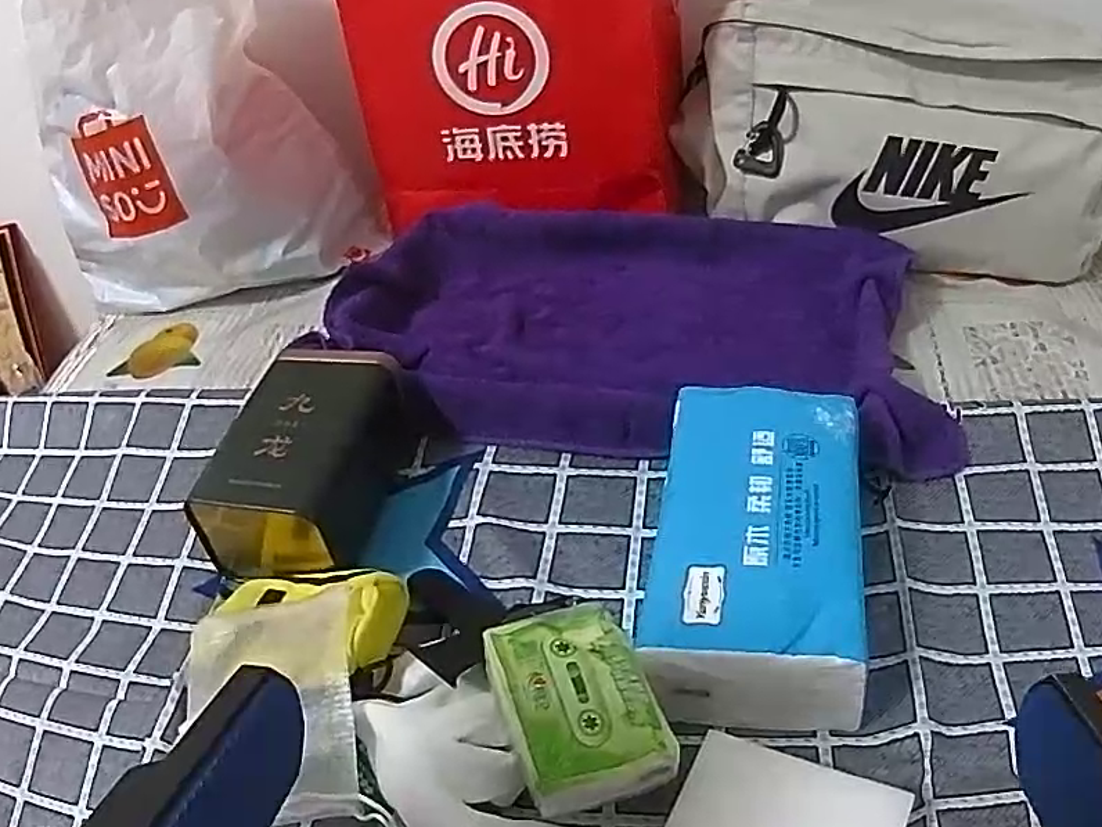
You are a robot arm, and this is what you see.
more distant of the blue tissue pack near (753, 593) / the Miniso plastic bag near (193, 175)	The Miniso plastic bag.
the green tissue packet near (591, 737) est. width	2.0 in.
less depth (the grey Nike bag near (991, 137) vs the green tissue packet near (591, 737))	The green tissue packet.
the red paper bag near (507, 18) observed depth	20.5 in.
